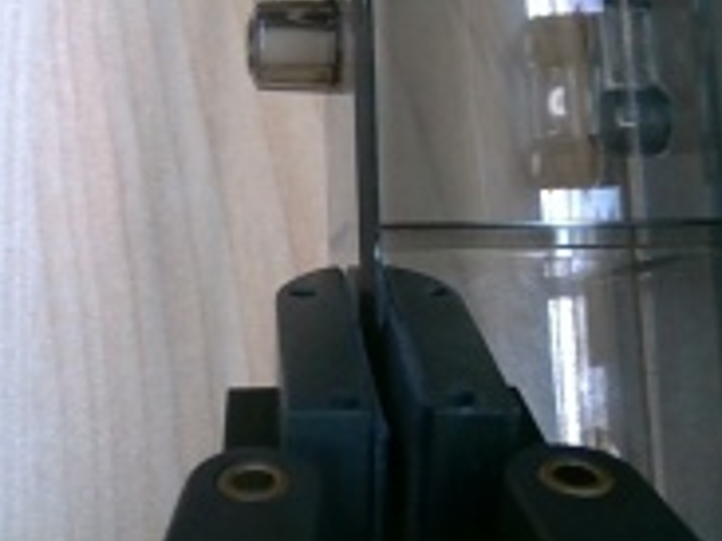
In camera coordinates, the spot at pixel (432, 140) has a depth of 7 inches.
The spot at pixel (621, 412) appears at a camera distance of 7 inches.
Relative to the camera, the spot at pixel (542, 104) sits at a depth of 7 inches.
The image puts the spot at pixel (222, 341) at a depth of 6 inches.
